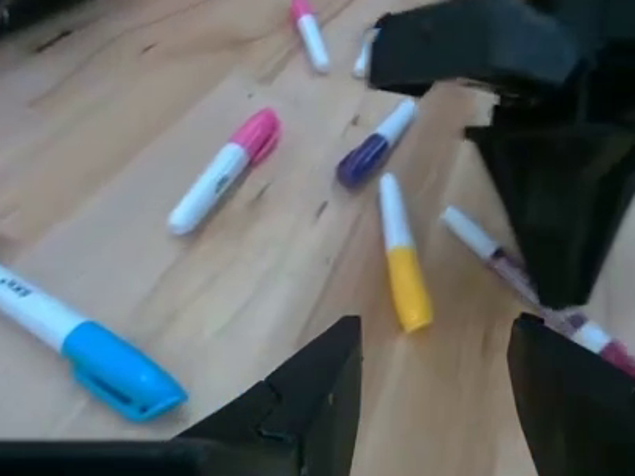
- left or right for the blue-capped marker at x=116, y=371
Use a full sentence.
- To center on the blue-capped marker at x=116, y=371, the arm must translate left.
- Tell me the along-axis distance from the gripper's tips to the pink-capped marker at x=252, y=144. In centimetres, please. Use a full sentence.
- The axial distance from the jaws to the pink-capped marker at x=252, y=144 is 13.3 centimetres.
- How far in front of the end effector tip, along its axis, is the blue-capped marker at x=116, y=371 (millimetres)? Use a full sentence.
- Projected onto the approach axis, the distance from the fingertips to the blue-capped marker at x=116, y=371 comes to 26 millimetres.
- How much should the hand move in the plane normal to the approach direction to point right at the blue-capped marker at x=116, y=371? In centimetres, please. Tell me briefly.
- Shift 8.8 centimetres to the left and 2.5 centimetres down.
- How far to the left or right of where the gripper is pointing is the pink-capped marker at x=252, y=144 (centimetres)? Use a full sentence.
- To line the gripper up with the pink-capped marker at x=252, y=144, it needs to move 7.3 centimetres to the left.
